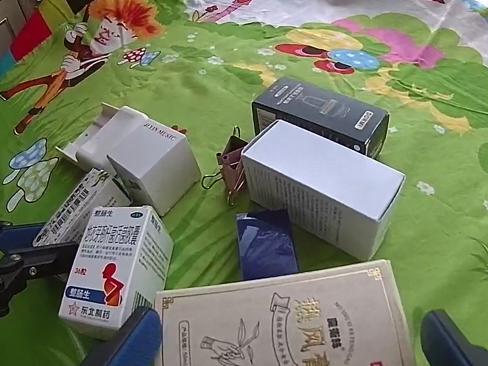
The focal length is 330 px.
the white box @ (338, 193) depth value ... 15.3 cm
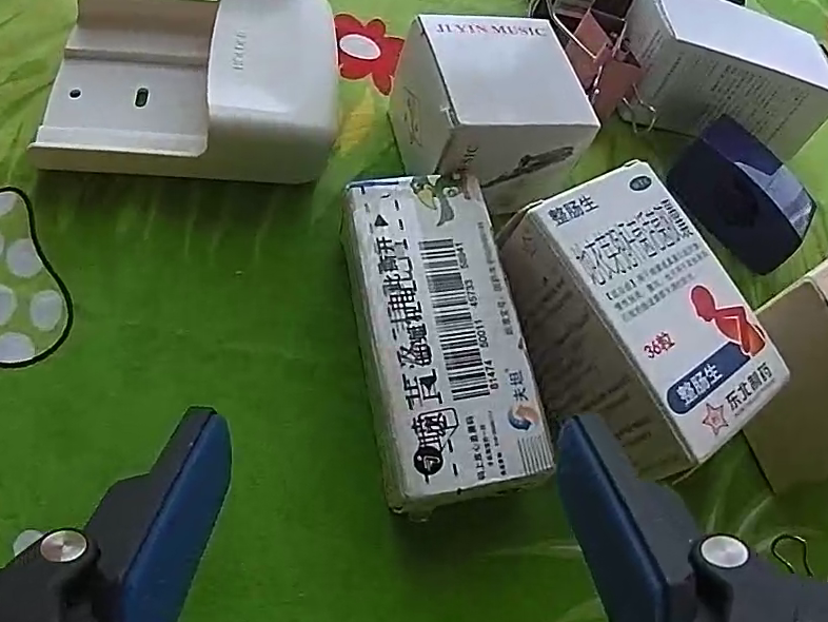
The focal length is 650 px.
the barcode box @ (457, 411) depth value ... 12.7 cm
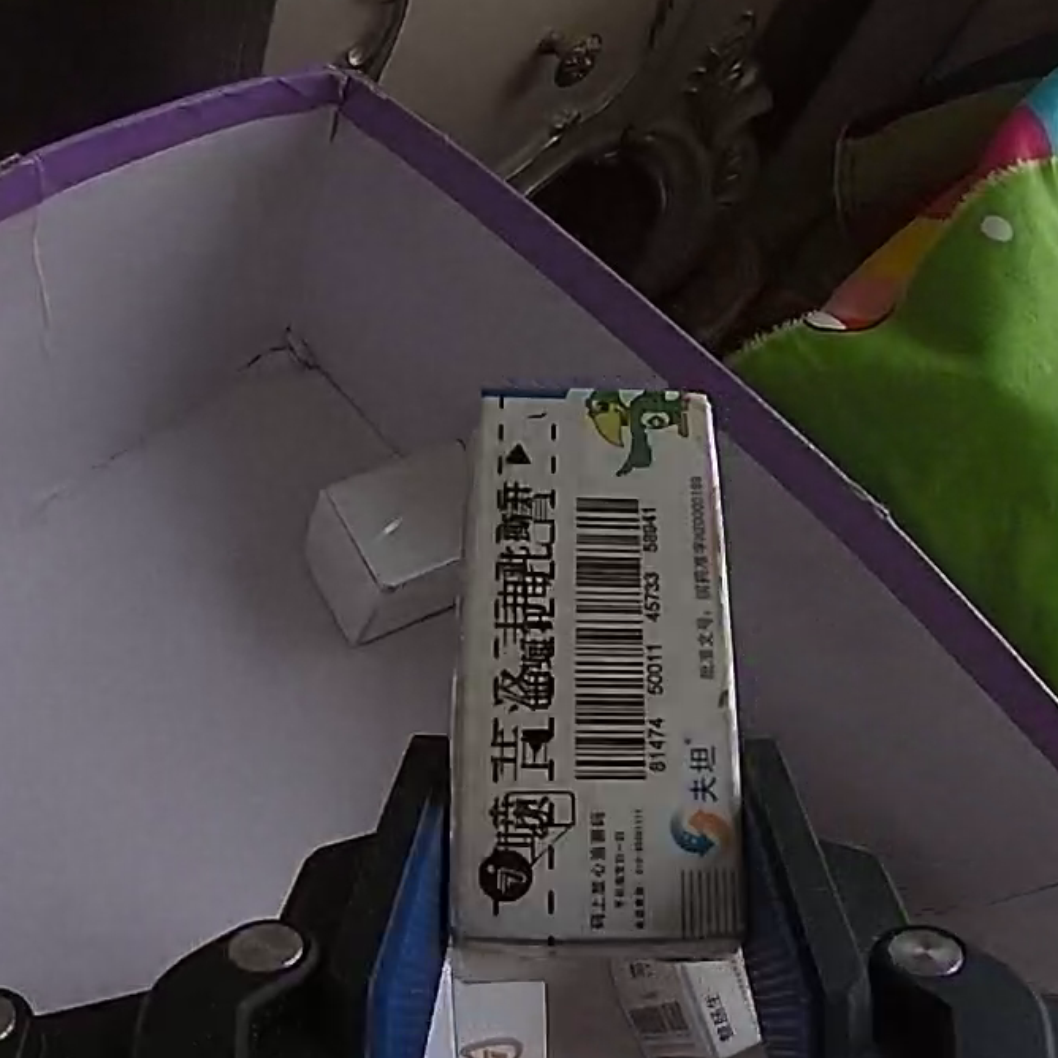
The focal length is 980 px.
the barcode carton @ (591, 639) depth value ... 11.5 cm
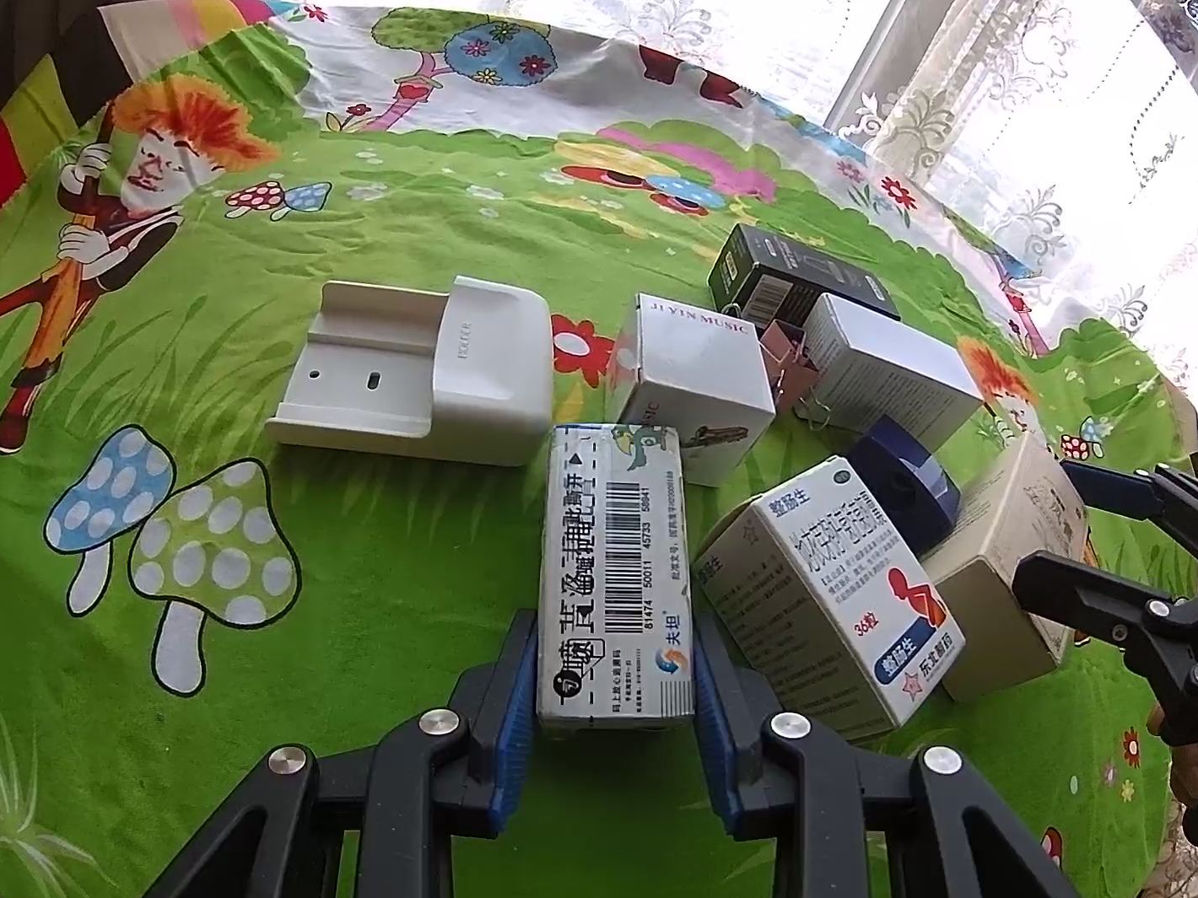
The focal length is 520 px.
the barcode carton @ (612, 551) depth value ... 11.6 cm
